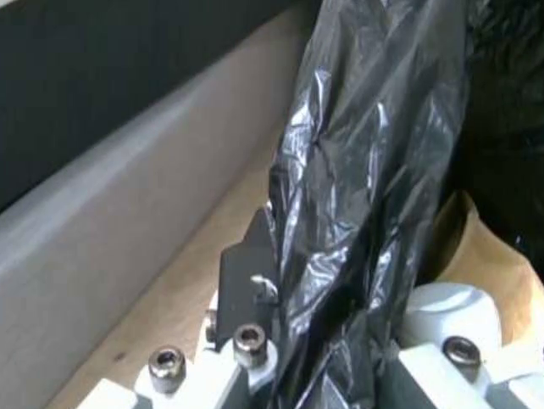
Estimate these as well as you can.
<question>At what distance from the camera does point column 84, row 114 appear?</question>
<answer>about 39.9 centimetres</answer>
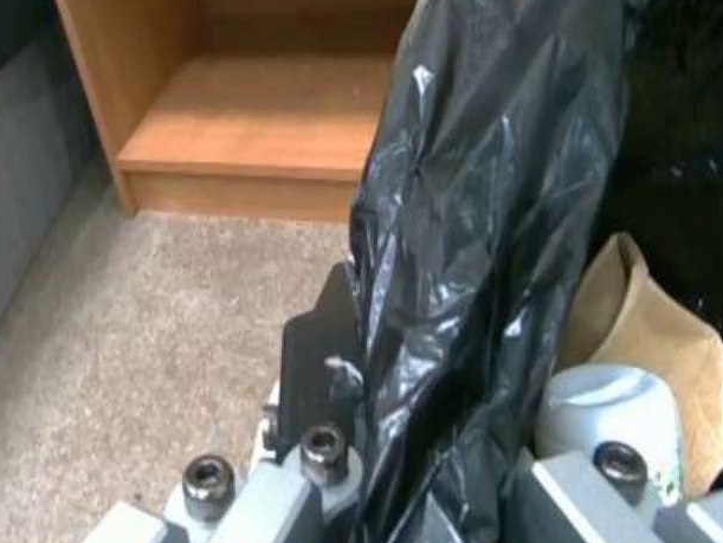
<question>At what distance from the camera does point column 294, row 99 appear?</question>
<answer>about 72.3 centimetres</answer>
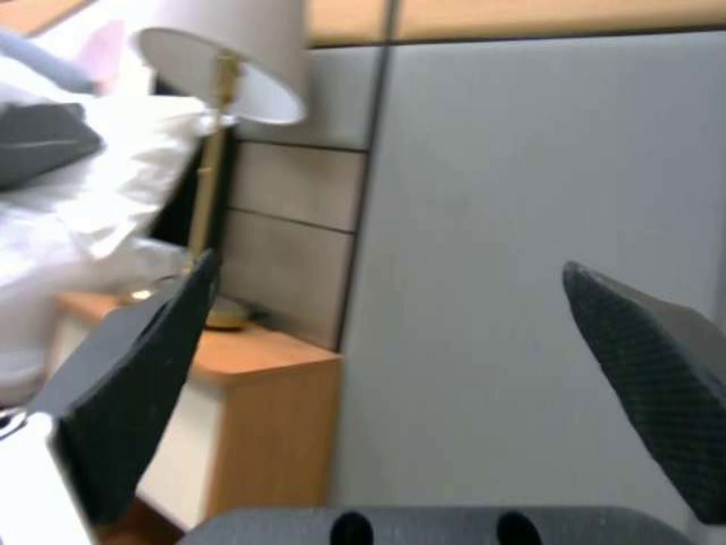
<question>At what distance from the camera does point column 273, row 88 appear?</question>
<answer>about 74.9 centimetres</answer>
